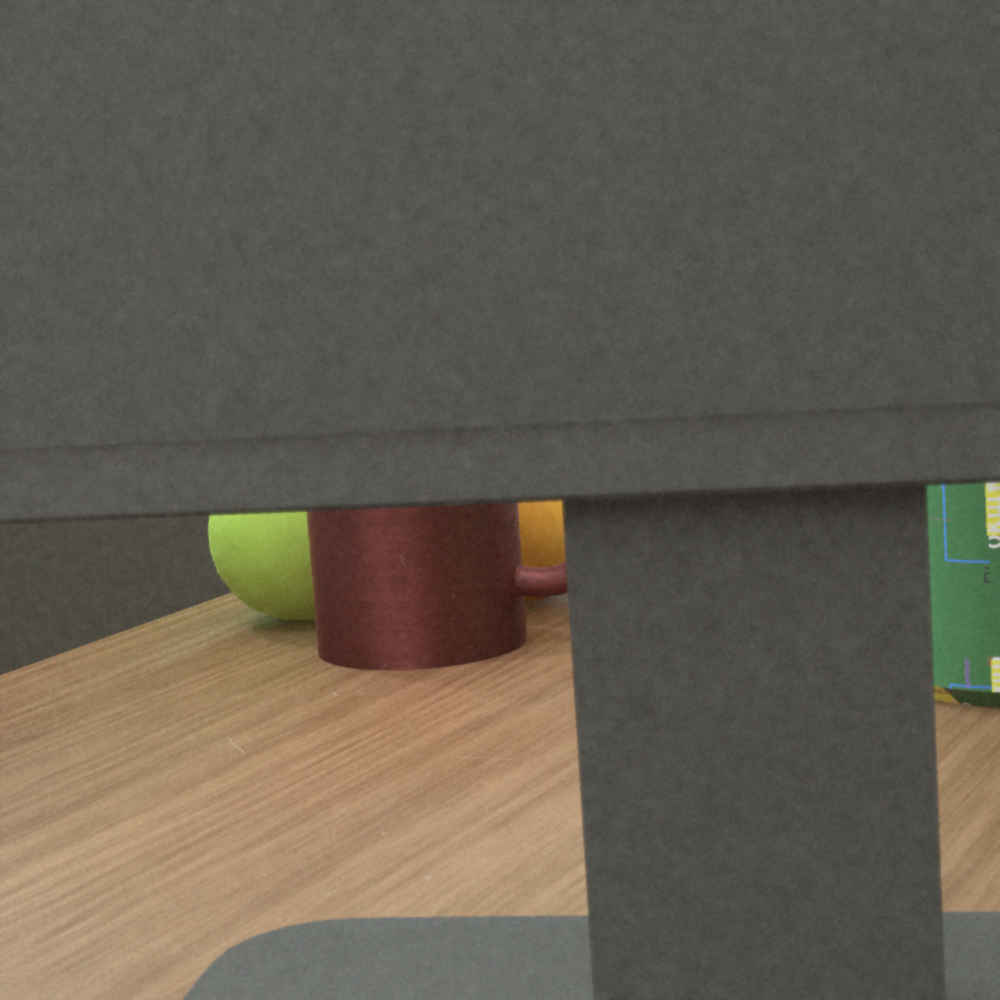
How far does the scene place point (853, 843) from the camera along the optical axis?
0.328 m

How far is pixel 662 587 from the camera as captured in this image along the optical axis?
12.85 inches

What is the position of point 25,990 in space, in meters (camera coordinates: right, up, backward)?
(-0.095, -0.098, -0.427)

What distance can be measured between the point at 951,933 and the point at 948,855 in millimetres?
74

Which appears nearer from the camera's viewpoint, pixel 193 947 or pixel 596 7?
pixel 596 7

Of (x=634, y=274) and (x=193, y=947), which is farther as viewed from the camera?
(x=193, y=947)

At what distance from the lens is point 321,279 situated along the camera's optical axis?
31.7 centimetres

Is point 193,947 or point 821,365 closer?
point 821,365

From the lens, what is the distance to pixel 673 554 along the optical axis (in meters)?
0.325

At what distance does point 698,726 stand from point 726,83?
0.098 metres

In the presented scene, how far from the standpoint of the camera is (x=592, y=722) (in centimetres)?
33.2

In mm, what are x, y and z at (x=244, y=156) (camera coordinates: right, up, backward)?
(-38, 51, -315)

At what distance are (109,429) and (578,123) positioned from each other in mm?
85

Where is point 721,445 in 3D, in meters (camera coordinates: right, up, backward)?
(0.032, 0.008, -0.312)

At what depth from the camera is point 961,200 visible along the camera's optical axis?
30.0 cm

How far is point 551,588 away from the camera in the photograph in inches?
27.24

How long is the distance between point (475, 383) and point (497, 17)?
5.3 cm

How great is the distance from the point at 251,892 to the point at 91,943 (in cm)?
4.0

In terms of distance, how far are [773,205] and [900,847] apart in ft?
0.331

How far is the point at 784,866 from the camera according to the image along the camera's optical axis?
13.02 inches

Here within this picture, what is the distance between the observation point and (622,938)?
0.337m
